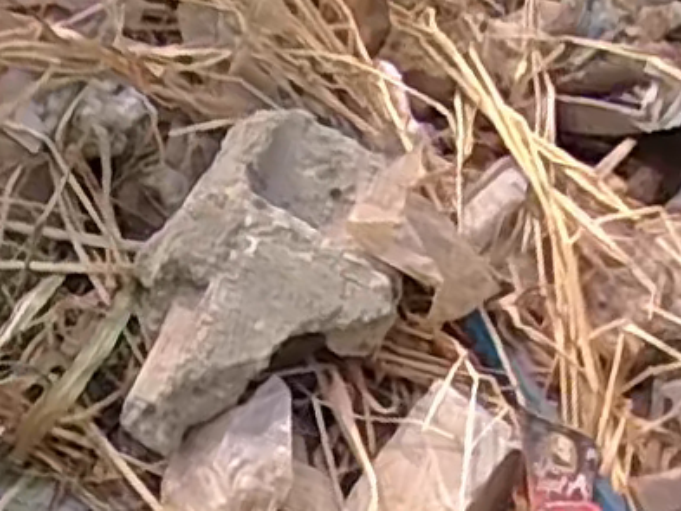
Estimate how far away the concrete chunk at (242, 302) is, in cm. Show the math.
Endpoints: (373, 151), (149, 449)
Physical size: about 27.5 cm
Size in the image = sqrt((373 - 149)^2 + (449 - 151)^2) = 373 px
Focal length: about 1040 px
Depth = focal length * physical size / size in the image = 1040 * 27.5 / 373 = 76.7 cm
